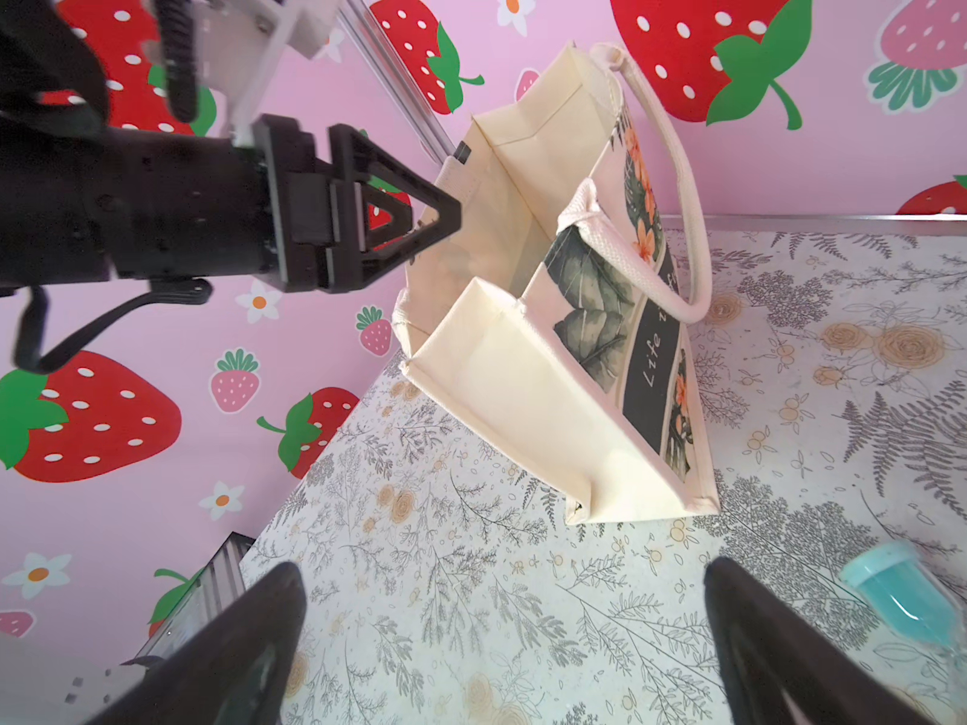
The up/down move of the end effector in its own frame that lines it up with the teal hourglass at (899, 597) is 13 centimetres down.
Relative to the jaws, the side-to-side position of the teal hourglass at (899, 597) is 23 centimetres to the right.
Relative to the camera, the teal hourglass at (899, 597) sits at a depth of 23 centimetres.
